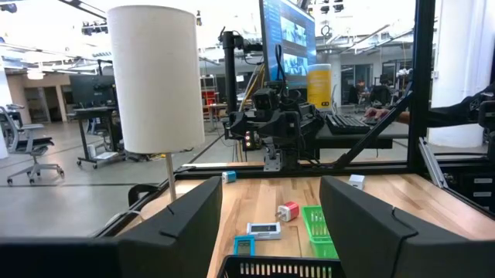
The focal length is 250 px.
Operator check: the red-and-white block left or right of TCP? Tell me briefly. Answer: From what I can see, right.
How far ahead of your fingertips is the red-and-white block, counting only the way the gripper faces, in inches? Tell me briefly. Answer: 13.2 in more.
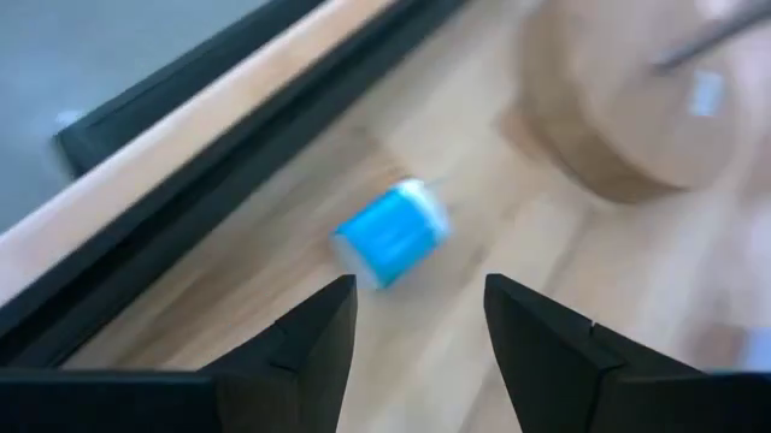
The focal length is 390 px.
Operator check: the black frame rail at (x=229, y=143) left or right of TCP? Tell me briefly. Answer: From what I can see, left.
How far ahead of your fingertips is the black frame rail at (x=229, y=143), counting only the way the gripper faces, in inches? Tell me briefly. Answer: 1.4 in more.
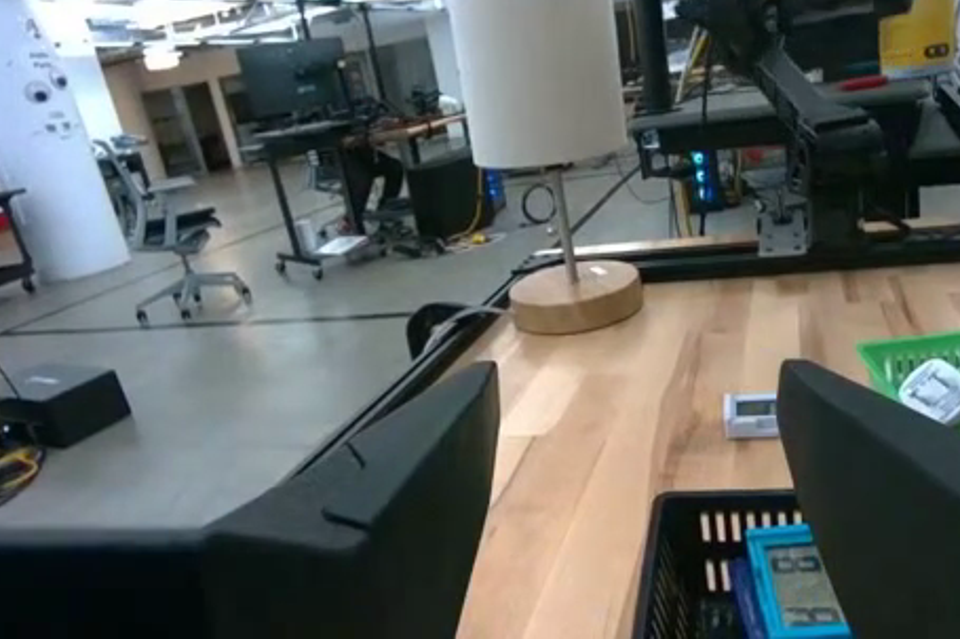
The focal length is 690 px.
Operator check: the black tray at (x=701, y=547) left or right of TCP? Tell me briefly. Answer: From what I can see, right.
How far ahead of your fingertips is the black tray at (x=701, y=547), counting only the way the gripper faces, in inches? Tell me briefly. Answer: 5.9 in more.
